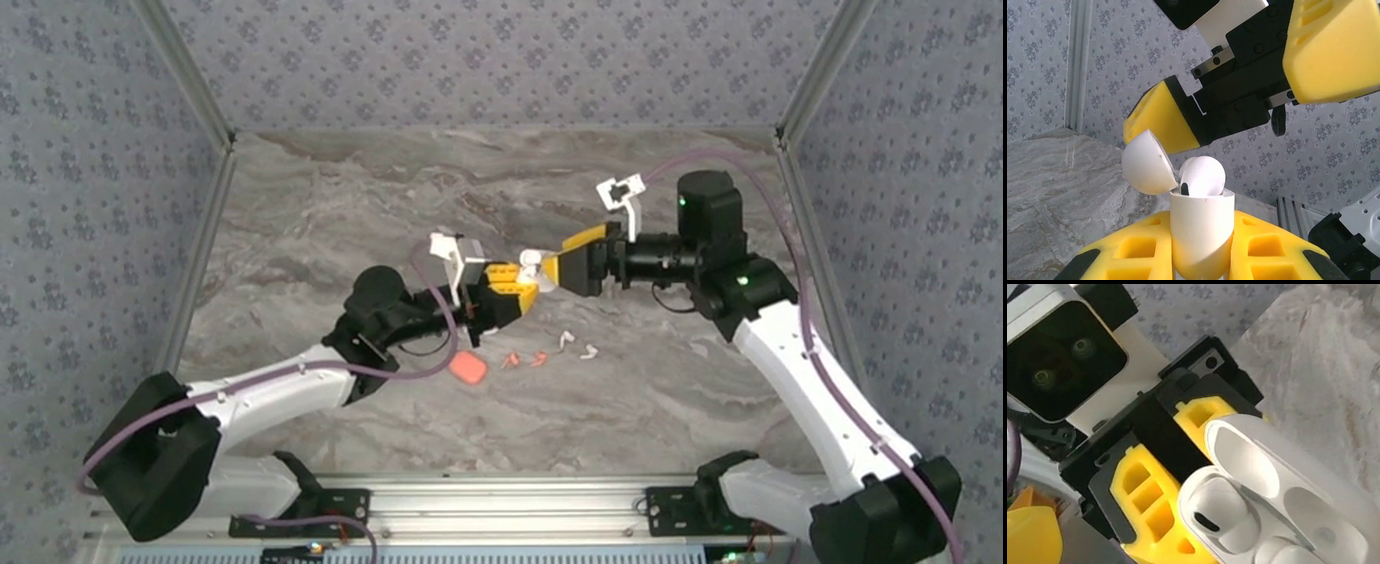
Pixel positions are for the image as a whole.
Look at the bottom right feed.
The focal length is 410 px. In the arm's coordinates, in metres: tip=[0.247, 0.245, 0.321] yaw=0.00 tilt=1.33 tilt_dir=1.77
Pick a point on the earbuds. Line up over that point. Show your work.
Earbuds: pixel (1215, 516)
Going straight down, the gripper lands at: (1314, 552)
Error right in the image ≈ -0.022 m
Error up in the image ≈ 0.012 m
Image right, in the arm's axes = (cos(yaw), sin(yaw)) = (cos(0.00), sin(0.00)) = (1.000, 0.000)
Image up, in the arm's axes = (-sin(yaw), cos(yaw)) = (0.000, 1.000)
Move = error right × image right + error up × image up = -0.022 × (1.000, 0.000) + 0.012 × (0.000, 1.000) = (-0.022, 0.012) m
Target = tip + move = (0.247, 0.245) + (-0.022, 0.012) = (0.225, 0.257) m
Length of the move = √((-0.022)² + 0.012²) = 0.025 m
Lined up to begin with (within 0.02 m)? 0.025 ≥ 0.02, so no
